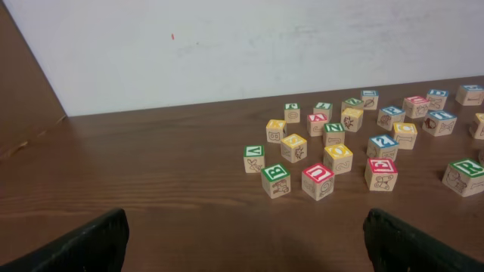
Q1. How much further along its pointing direction must the tool tip go to reach the level of the wooden cube at (318, 176) in cm? Round it.
A1. Roughly 18cm

Q2. gripper to the wooden cube at (318, 176): go left or go right?
A2. Right

